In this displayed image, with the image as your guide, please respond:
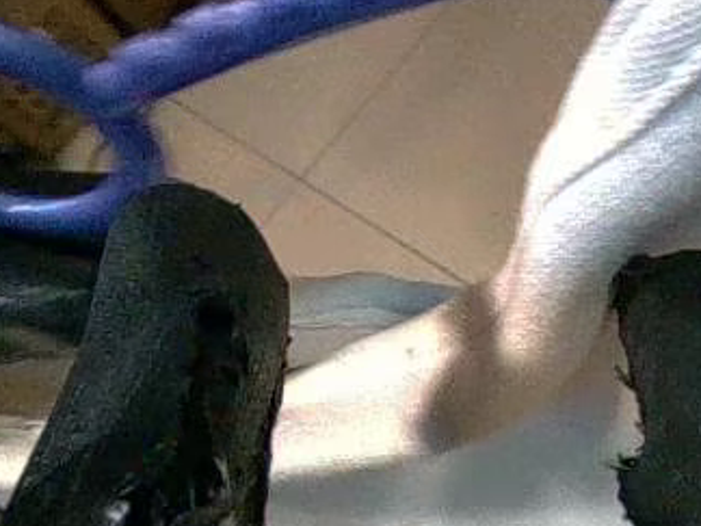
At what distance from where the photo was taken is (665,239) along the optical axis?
9.1cm

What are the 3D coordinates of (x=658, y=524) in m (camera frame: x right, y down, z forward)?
(0.028, 0.024, 0.080)

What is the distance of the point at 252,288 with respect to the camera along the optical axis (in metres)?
0.084

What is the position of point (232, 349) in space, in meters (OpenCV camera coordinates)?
(-0.010, 0.007, 0.073)

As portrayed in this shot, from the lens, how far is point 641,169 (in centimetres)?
8.5

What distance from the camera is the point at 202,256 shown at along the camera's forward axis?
0.082m

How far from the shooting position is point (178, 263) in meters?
0.080

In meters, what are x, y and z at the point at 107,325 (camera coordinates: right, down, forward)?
(-0.020, 0.005, 0.073)

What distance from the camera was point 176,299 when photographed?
75 millimetres

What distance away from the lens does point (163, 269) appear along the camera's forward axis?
0.079 meters

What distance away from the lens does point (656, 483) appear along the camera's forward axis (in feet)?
0.264

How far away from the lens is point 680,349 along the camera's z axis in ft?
0.259

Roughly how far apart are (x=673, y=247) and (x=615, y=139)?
16 mm
